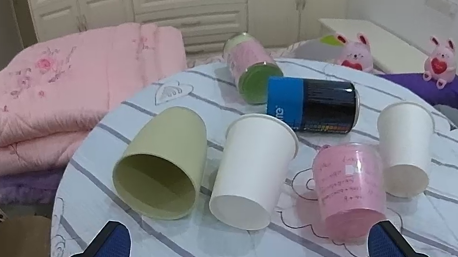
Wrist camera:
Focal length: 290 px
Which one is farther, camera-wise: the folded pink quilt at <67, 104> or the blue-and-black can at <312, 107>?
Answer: the folded pink quilt
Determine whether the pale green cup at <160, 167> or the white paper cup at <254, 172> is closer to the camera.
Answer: That's the white paper cup.
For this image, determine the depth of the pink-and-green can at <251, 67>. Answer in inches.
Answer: Somewhere near 14 in.
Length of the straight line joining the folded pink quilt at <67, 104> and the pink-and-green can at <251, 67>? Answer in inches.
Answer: They're about 25 in apart.
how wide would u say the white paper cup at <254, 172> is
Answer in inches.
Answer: I'd estimate 2 in.
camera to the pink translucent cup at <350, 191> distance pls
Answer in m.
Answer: Approximately 0.21 m.
